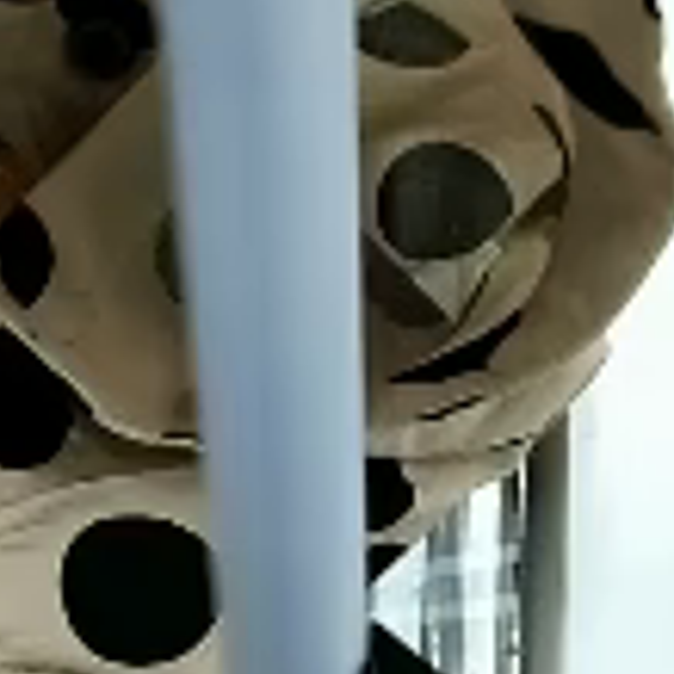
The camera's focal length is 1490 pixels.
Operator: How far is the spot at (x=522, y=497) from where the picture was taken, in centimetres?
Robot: The camera is 31.9 cm from the spot at (x=522, y=497).
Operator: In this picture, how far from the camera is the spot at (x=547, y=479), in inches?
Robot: It's 12.6 in away.
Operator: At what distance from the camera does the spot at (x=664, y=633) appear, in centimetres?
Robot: Estimated at 31.8 cm.
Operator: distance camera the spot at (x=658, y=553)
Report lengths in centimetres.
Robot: 32.2 cm or so.
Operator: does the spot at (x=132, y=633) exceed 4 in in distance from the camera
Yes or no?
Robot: yes
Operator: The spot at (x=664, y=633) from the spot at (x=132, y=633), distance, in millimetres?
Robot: 140 mm or so.
